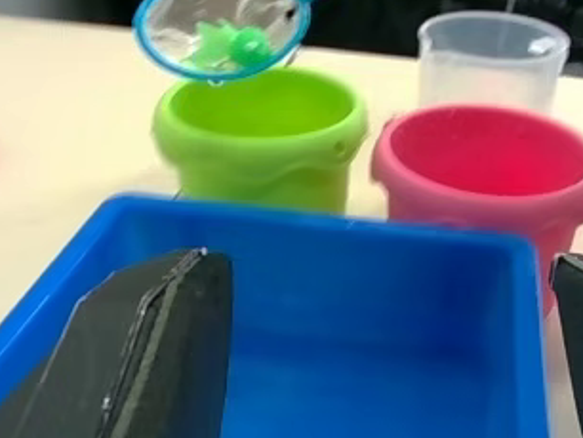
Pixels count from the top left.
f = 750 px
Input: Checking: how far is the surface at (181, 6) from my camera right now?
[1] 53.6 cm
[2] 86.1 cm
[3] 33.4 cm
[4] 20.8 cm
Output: [3]
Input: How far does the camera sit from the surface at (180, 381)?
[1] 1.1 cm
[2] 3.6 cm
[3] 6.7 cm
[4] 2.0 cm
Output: [3]
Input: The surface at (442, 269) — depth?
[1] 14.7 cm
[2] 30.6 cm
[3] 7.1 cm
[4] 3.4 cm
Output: [2]
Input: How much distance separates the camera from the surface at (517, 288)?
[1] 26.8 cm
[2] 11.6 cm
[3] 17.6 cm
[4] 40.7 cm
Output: [1]
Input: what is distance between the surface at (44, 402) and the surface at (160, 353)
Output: 1.0 cm.
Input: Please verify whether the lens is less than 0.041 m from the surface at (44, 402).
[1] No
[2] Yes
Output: [1]
